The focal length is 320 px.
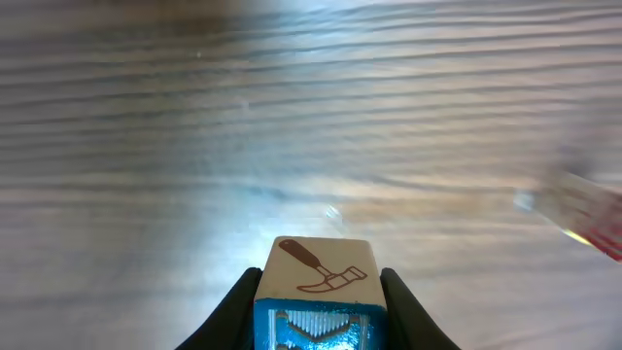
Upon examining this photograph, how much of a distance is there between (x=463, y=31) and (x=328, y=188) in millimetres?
98

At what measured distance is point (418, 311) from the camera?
6.8 centimetres

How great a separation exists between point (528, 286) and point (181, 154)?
276 mm

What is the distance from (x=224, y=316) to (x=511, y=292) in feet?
0.870

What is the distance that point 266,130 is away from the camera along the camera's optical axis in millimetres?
147

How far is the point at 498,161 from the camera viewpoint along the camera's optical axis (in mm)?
183

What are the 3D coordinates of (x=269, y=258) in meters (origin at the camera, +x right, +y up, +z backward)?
(-0.012, -0.024, -0.091)

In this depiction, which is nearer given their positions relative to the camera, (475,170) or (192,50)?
(192,50)

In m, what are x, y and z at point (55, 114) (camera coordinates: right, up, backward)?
(-0.104, 0.025, -0.127)

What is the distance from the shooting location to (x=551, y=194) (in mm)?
196

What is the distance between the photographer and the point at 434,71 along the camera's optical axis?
14.9 centimetres

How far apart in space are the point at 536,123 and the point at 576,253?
137 mm

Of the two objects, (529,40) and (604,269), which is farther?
(604,269)

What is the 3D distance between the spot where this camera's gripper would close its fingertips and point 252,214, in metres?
0.080

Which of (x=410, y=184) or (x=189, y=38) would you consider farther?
(x=410, y=184)

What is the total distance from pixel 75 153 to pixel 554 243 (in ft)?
0.996

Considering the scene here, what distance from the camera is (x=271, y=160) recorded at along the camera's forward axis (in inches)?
6.11

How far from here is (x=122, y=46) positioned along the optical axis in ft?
0.393

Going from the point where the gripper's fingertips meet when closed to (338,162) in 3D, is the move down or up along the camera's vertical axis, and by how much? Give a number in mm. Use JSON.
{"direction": "up", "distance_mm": 40}

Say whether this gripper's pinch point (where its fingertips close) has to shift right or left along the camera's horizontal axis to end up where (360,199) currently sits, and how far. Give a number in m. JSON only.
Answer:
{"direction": "right", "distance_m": 0.028}

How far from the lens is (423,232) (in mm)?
199

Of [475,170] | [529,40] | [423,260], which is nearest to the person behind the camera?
[529,40]

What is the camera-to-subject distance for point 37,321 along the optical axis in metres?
0.175

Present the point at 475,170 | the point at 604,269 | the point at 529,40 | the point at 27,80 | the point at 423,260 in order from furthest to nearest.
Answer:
the point at 604,269, the point at 423,260, the point at 475,170, the point at 529,40, the point at 27,80

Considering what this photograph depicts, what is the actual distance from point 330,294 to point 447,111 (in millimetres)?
123

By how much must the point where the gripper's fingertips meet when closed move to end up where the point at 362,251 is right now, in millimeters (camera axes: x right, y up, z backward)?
(16, 11, -1)

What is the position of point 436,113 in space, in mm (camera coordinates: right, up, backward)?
(63, 32, -160)
